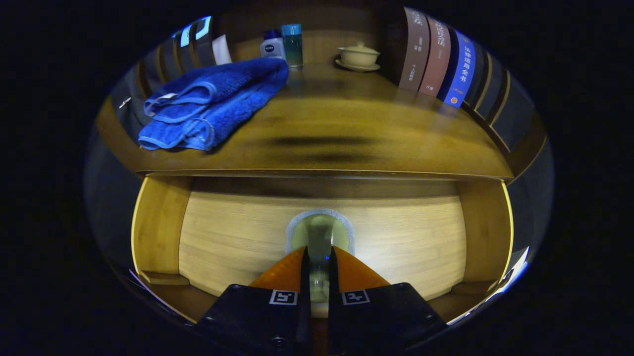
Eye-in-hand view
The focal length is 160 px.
The distance between the lens and the saucer at pixel (357, 68) is 212 mm.
When the point at (216, 199) and the point at (368, 154) are compared by camera distance, the farther is the point at (216, 199).
The darker wooden countertop at pixel (347, 128) and the point at (206, 284) sit about 311 mm from each other.
The direct distance between the folded blue towel at pixel (213, 106) and the saucer at pixel (357, 68) works out to 252 mm.
Measured from the camera, the point at (389, 113) is 138 mm away.
Between the point at (449, 135) and the point at (207, 182), the greater distance from the camera belongs to the point at (207, 182).
